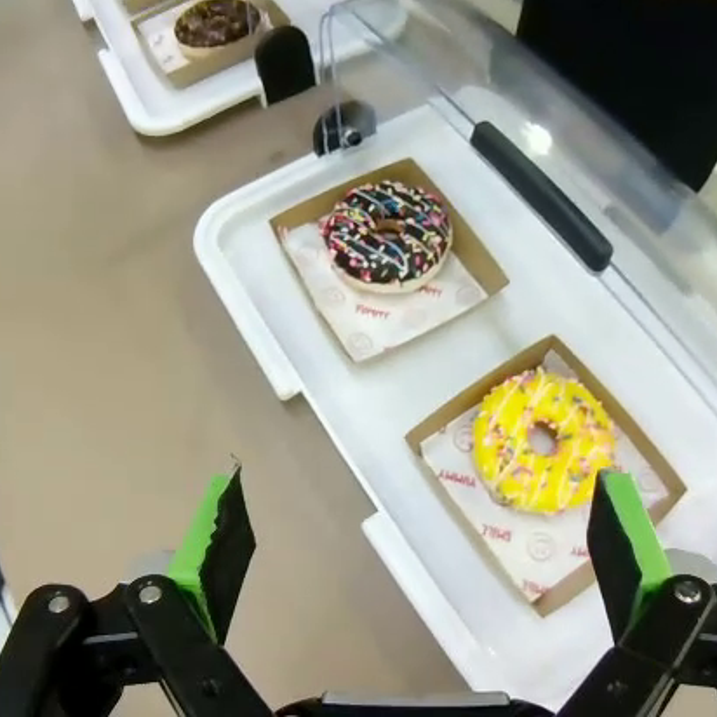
Dragging a cursor across the photo from the right edge to the left edge, which would it pass first, the yellow donut at pixel x=528, y=481 or the sprinkled donut at pixel x=388, y=234? -> The yellow donut.
Scrolling through this picture from its lower end, which of the yellow donut at pixel x=528, y=481 or the sprinkled donut at pixel x=388, y=234 do you come across first? -> The yellow donut.
If the sprinkled donut at pixel x=388, y=234 were shoved sideways into the yellow donut at pixel x=528, y=481, which side of the sprinkled donut at pixel x=388, y=234 would take the hit, right or left, as the camera sees it? -> Right.
